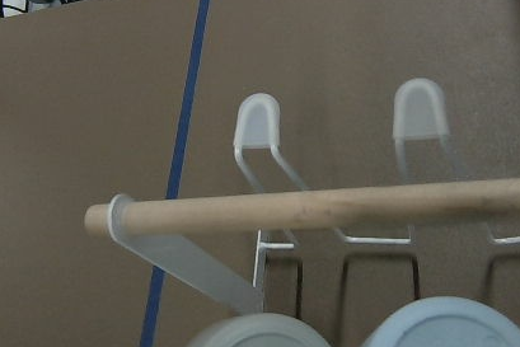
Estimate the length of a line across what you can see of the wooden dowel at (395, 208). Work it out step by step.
Physical size ≈ 1.2 cm
Edge pixels: (394, 187), (396, 224)
Size in pixels = √((396 - 394)² + (224 - 187)²) = 37 px
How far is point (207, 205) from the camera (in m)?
0.221
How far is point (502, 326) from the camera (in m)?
0.188
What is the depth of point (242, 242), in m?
0.402
